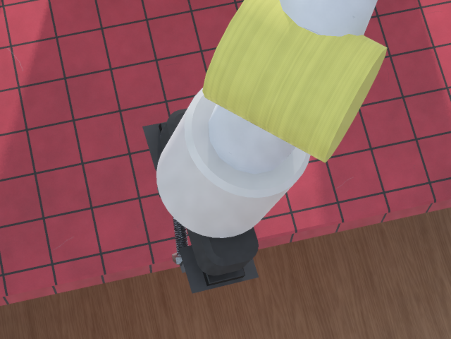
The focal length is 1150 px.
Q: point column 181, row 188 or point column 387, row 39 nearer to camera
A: point column 181, row 188
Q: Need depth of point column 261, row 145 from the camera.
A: 537 mm
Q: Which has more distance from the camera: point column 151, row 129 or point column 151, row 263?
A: point column 151, row 263
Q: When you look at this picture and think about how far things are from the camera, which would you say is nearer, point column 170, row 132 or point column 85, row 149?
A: point column 170, row 132
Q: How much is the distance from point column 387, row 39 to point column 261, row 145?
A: 534 mm
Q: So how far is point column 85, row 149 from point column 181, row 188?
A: 416 mm
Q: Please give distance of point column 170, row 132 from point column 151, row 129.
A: 33 mm
